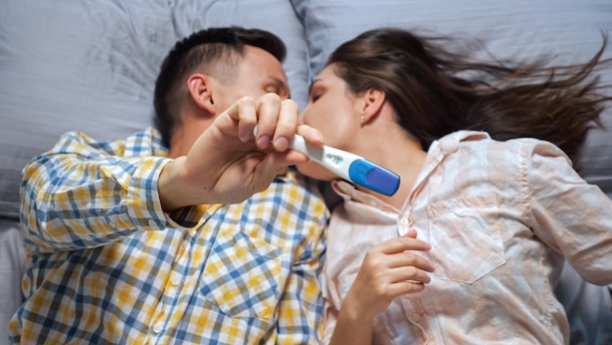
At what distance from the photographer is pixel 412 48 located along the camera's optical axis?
1.39 metres

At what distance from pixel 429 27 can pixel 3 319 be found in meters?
1.07

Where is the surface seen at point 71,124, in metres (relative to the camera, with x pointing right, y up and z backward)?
(-0.49, 0.10, -1.36)

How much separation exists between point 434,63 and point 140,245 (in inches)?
28.5

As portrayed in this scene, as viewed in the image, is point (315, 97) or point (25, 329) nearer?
point (25, 329)

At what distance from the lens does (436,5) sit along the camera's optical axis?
5.01 feet

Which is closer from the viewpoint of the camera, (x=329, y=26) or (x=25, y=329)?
(x=25, y=329)

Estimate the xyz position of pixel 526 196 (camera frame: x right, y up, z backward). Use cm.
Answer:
(36, -4, -106)

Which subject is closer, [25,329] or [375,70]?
[25,329]

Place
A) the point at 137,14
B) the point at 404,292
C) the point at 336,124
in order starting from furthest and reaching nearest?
1. the point at 137,14
2. the point at 336,124
3. the point at 404,292

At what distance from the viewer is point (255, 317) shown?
3.69ft

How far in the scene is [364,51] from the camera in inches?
52.9

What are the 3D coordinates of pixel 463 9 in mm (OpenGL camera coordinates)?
(360, 373, -1506)

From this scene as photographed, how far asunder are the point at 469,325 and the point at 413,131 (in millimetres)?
406

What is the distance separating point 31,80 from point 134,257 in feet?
1.70

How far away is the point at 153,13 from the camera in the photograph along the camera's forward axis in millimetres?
1557

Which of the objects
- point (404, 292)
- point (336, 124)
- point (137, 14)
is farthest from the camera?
point (137, 14)

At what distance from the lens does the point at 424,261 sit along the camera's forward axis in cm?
103

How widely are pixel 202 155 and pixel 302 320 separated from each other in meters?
0.45

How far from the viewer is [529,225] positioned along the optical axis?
1.07 meters

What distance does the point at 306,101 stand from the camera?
1507 millimetres

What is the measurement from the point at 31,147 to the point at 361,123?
2.19 ft

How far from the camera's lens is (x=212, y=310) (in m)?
1.11
